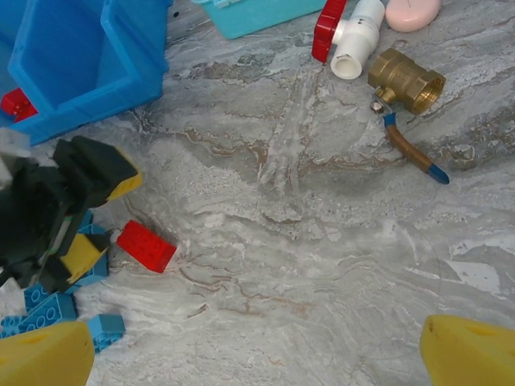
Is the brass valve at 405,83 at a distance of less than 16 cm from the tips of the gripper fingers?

Nope

